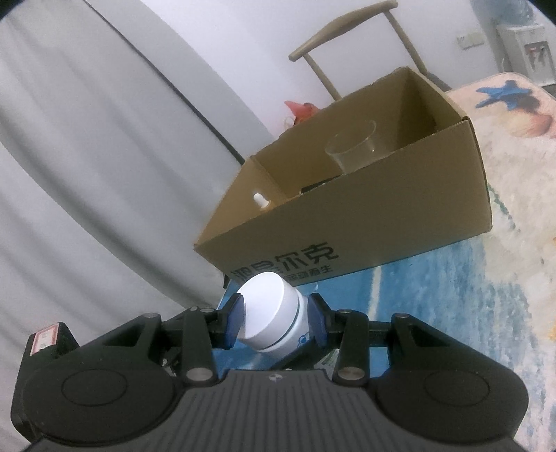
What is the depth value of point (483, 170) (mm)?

144 mm.

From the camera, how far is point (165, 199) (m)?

1.15 m.

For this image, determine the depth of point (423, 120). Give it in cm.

30 cm.

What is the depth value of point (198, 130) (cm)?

131 cm.

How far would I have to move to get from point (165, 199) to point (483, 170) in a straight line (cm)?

123 cm.

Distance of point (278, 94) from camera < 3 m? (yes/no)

Yes.

